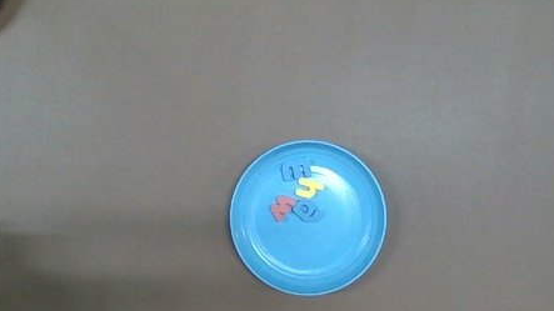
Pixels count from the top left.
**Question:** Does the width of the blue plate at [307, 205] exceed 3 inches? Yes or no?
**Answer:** Yes.

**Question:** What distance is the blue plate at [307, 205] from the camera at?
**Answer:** Approx. 62.6 centimeters.

